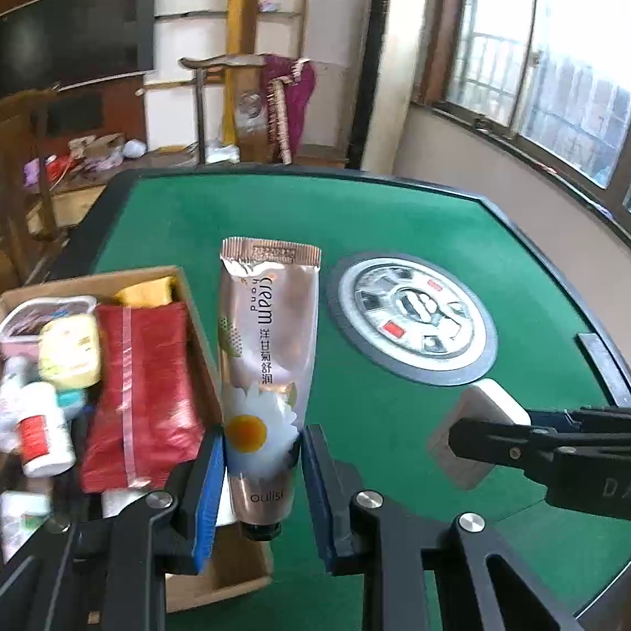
Measured side to side, is the hand cream tube larger than 10 mm? True or false? true
How far apart are the red foil packet at column 146, row 423 and the hand cream tube at column 269, row 278 in real space, point to point? Roughly is fine. approximately 138 mm
Which is farther away in this picture, the red foil packet or the hand cream tube? the red foil packet
